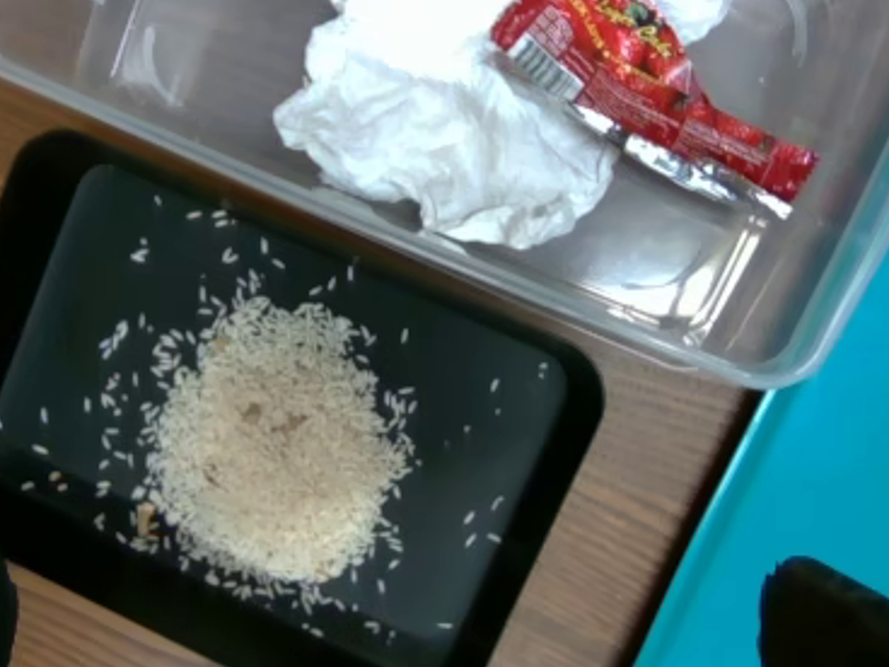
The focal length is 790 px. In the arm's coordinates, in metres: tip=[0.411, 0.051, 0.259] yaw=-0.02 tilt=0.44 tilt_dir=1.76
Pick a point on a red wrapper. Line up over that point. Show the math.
Red wrapper: pixel (585, 32)
Spot straight below the gripper: (446, 373)
Gap right in the picture ≈ 0.055 m
Gap up in the picture ≈ 0.142 m
Picture right, in the arm's axes = (cos(yaw), sin(yaw)) = (cos(-0.02), sin(-0.02)) = (1.000, -0.020)
Picture up, in the arm's axes = (-sin(yaw), cos(yaw)) = (0.020, 1.000)
Move = gap right * picture right + gap up * picture up = 0.055 * (1.000, -0.020) + 0.142 * (0.020, 1.000) = (0.058, 0.141) m
New position = tip + move = (0.411, 0.051) + (0.058, 0.141) = (0.469, 0.192) m
Distance to move = sqrt(0.058^2 + 0.141^2) = 0.152 m
Lined up before moving (within 0.02 m)? 0.152 >= 0.02, so no
